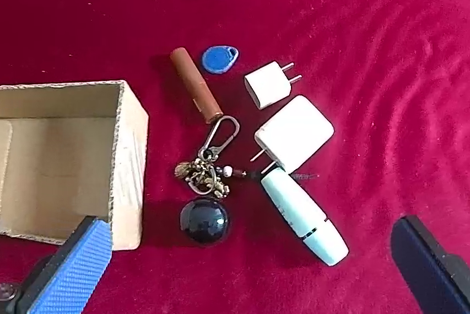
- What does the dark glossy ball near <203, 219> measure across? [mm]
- 35 millimeters.
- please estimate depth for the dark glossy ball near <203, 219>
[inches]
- 9.1 inches.
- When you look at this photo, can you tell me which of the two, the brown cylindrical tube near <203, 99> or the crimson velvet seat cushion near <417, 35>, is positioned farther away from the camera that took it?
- The crimson velvet seat cushion.
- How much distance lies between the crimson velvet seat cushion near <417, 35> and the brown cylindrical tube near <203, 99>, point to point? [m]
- 0.236 meters.
